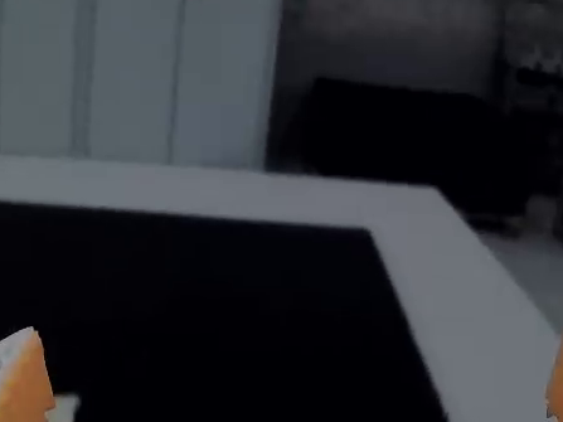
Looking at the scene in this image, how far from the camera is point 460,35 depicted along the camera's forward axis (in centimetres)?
400.9

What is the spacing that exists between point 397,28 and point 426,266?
3359mm

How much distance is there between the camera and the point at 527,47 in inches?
157.12

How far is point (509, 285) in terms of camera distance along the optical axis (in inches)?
33.09

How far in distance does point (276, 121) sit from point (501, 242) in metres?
1.542

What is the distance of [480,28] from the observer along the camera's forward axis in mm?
3997

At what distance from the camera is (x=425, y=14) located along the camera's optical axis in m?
3.956

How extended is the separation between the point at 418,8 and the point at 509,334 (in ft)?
11.641

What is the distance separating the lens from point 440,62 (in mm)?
4060

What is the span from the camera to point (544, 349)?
683mm

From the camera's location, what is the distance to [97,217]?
0.864 m

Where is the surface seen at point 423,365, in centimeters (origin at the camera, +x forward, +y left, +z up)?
(60.6, -12.8, -13.9)

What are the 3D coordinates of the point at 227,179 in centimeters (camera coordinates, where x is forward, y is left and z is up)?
(111.5, 8.6, 5.0)

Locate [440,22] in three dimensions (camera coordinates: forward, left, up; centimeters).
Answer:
(397.4, -95.2, 114.8)

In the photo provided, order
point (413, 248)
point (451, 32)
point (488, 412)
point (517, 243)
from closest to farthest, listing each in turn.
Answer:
point (488, 412)
point (413, 248)
point (517, 243)
point (451, 32)

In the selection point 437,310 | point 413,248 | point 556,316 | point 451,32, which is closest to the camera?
point 437,310

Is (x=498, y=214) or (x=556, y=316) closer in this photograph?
(x=556, y=316)

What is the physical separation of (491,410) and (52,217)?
575 millimetres

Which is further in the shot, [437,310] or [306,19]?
[306,19]

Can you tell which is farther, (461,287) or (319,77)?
(319,77)

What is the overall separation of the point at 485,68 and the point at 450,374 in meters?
3.785

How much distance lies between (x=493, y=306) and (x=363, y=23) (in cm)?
341.2

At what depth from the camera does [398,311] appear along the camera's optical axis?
2.329ft
